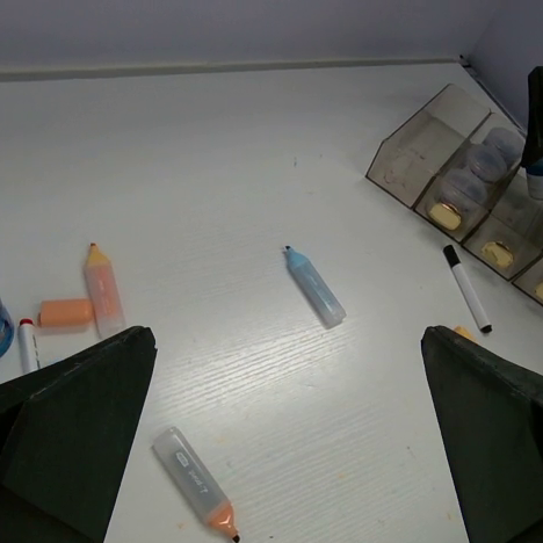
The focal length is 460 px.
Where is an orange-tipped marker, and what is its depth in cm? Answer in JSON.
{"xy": [171, 447], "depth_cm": 36.2}
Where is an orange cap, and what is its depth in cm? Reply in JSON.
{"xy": [58, 312], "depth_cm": 38.6}
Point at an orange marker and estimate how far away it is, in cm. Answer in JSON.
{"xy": [99, 272], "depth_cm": 42.0}
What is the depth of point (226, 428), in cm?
39.1
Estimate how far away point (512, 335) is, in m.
0.539
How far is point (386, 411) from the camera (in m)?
0.442
